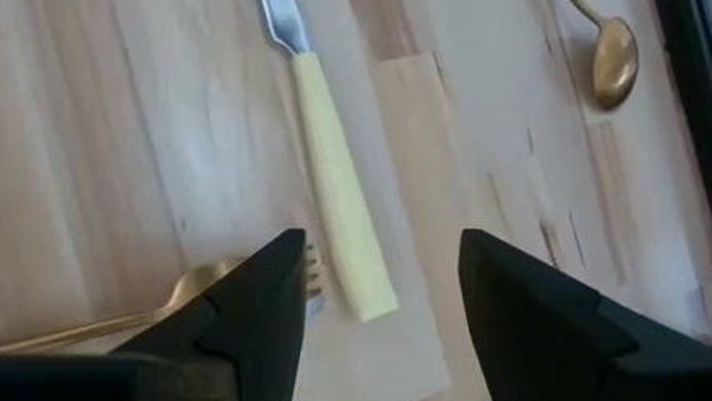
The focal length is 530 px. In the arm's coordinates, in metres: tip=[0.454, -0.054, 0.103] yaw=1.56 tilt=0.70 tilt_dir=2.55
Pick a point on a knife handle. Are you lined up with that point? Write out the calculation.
Knife handle: pixel (356, 254)
Where the gripper would land, going straight down: (253, 260)
Error right in the picture ≈ 0.044 m
Error up in the picture ≈ 0.003 m
Picture right, in the arm's axes = (cos(yaw), sin(yaw)) = (cos(1.56), sin(1.56)) = (0.011, 1.000)
Picture up, in the arm's axes = (-sin(yaw), cos(yaw)) = (-1.000, 0.011)
Move = error right × picture right + error up × picture up = 0.044 × (0.011, 1.000) + 0.003 × (-1.000, 0.011) = (-0.003, 0.044) m
Target = tip + move = (0.454, -0.054) + (-0.003, 0.044) = (0.451, -0.010) m
Length of the move = √((-0.003)² + 0.044²) = 0.044 m
Lined up (within 0.02 m)? 0.044 ≥ 0.02, so no
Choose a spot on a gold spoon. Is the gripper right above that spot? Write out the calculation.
Gold spoon: pixel (615, 59)
Where the gripper would land, going straight down: (253, 260)
Error right in the picture ≈ 0.200 m
Error up in the picture ≈ 0.113 m
Picture right, in the arm's axes = (cos(yaw), sin(yaw)) = (cos(1.56), sin(1.56)) = (0.011, 1.000)
Picture up, in the arm's axes = (-sin(yaw), cos(yaw)) = (-1.000, 0.011)
Move = error right × picture right + error up × picture up = 0.200 × (0.011, 1.000) + 0.113 × (-1.000, 0.011) = (-0.111, 0.201) m
Target = tip + move = (0.454, -0.054) + (-0.111, 0.201) = (0.343, 0.147) m
Length of the move = √((-0.111)² + 0.201²) = 0.230 m
Lined up (within 0.02 m)? 0.230 ≥ 0.02, so no
